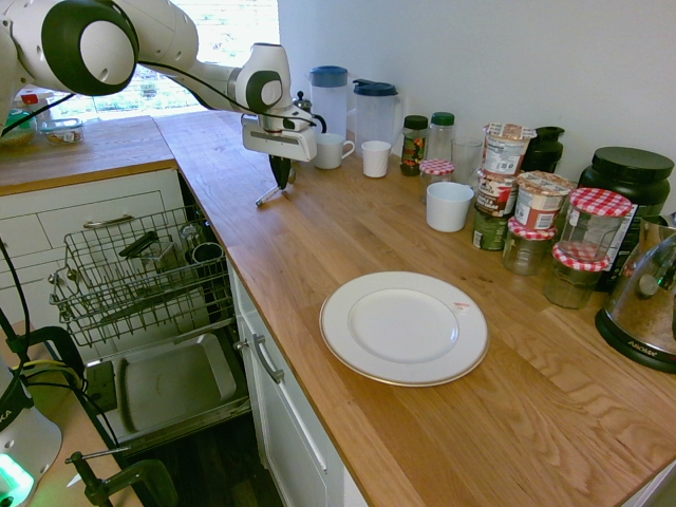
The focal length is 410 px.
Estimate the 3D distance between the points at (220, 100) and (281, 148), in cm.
19.0
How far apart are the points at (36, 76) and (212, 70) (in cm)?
40.3
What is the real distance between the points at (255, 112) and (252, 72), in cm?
7.6
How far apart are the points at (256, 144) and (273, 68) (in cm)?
21.6
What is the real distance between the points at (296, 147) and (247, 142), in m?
0.149
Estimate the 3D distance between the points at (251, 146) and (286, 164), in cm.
10.3
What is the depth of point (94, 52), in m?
0.453
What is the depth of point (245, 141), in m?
1.031
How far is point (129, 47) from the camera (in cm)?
49.1
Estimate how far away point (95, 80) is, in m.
0.470
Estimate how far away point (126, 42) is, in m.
0.485
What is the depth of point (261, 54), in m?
0.835
